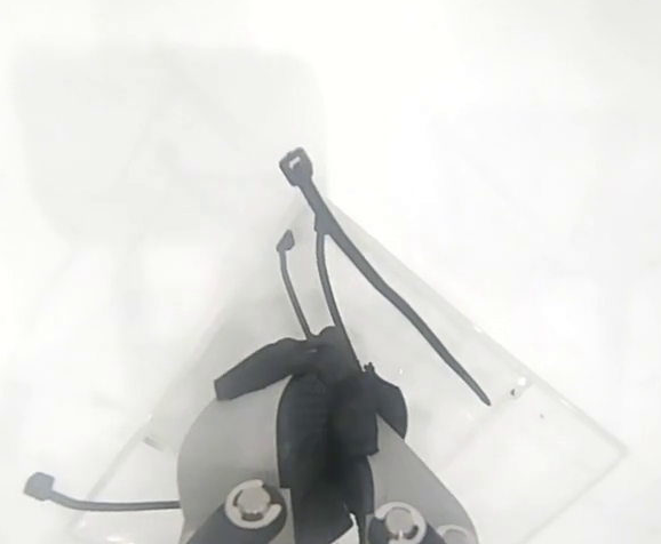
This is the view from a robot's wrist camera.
Estimate the distance from the camera to point column 135, row 231. (in cm) Tell me briefly.
=> 13.7 centimeters or so.
What's the distance from my viewpoint to point column 455, row 28? (in cm) Tell me briefly.
=> Roughly 13.3 centimeters.
Less than 7.1 centimeters from the camera: is that where point column 652, row 189 is?
=> No.
